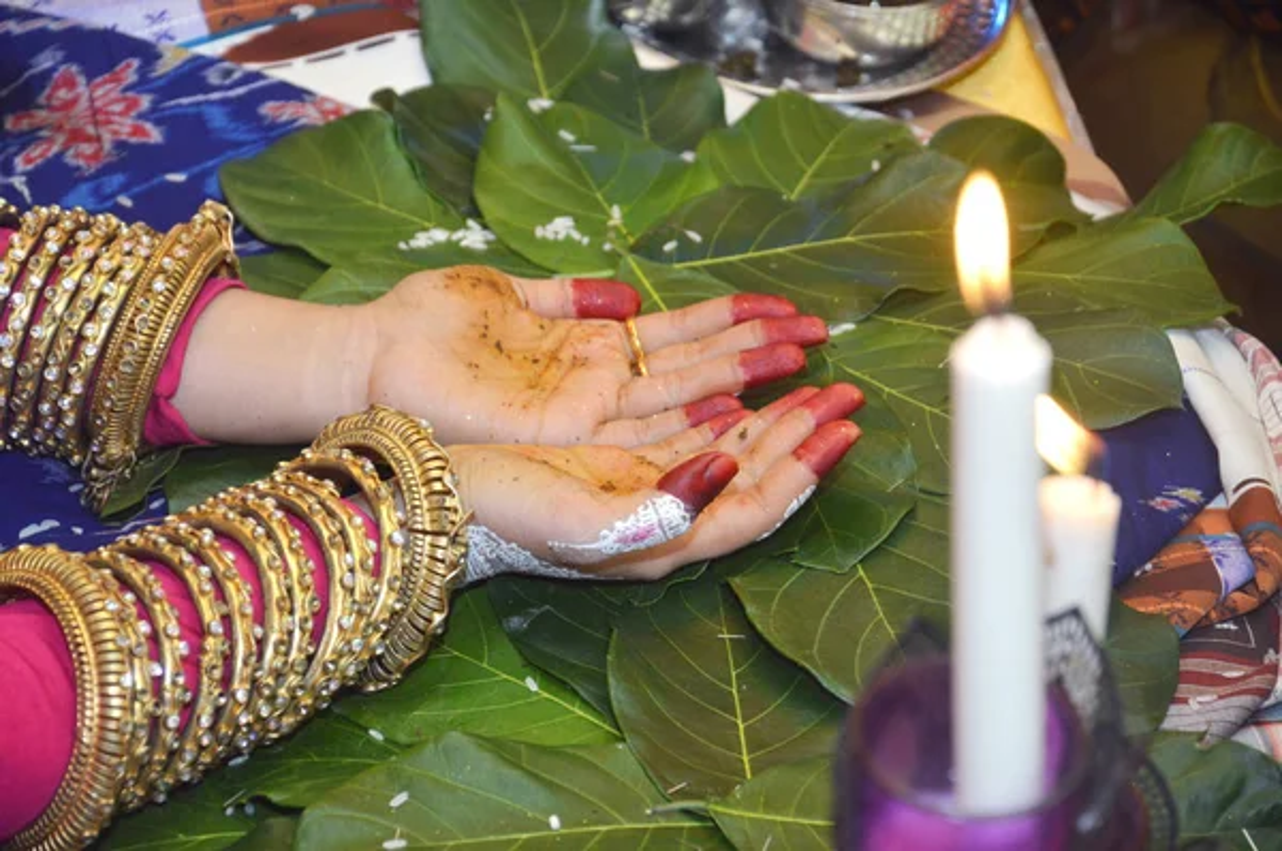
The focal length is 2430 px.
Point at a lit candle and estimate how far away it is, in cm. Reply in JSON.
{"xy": [994, 527], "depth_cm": 55.3}
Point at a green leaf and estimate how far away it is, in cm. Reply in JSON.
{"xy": [921, 347], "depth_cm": 96.4}
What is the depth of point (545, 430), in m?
0.916
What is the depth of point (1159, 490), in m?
0.930
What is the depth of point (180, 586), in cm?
84.9
